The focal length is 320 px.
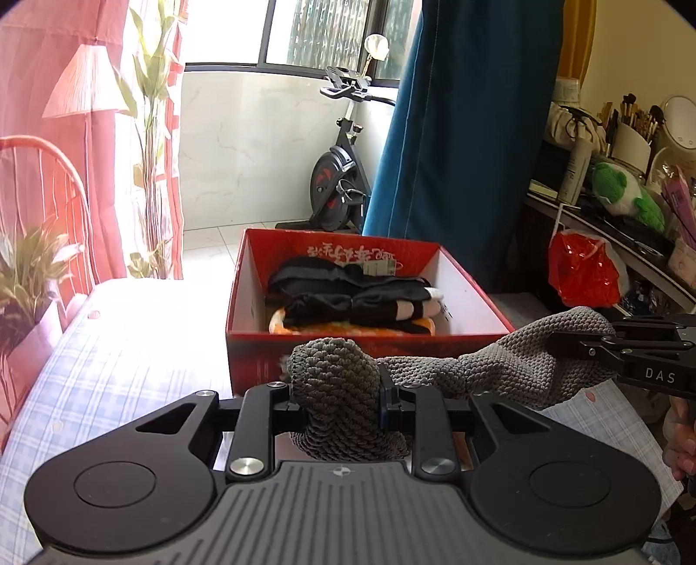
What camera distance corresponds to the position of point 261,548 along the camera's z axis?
0.038 metres

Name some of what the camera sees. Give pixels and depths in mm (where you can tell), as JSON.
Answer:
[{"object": "red cardboard box", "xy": [255, 356], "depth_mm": 274}, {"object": "pale checked sheet", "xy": [109, 370], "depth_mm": 334}, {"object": "exercise bike", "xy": [339, 174]}, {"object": "grey knitted sock", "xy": [492, 370], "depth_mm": 166}, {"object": "red plastic bag", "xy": [583, 270], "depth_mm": 453}]

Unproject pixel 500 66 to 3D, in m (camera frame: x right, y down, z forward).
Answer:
(0.263, -0.381, 0.399)

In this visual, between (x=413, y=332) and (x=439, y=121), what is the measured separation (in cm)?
35.2

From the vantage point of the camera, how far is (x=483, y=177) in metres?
0.516

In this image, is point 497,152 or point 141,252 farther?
point 141,252

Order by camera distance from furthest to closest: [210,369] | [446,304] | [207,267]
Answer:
[207,267], [446,304], [210,369]

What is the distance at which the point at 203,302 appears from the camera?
1.633ft

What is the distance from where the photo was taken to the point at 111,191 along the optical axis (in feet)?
1.636

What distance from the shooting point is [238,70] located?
151.4cm

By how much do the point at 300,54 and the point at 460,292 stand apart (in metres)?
2.077

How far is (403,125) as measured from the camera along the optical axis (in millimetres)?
502

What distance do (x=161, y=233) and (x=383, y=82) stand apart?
1.751m

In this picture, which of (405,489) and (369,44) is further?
(369,44)

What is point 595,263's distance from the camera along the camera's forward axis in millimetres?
444

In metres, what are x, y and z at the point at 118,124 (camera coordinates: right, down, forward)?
(-0.436, -0.329, 0.457)

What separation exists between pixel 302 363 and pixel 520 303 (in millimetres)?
684

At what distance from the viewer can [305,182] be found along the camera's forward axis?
2096mm
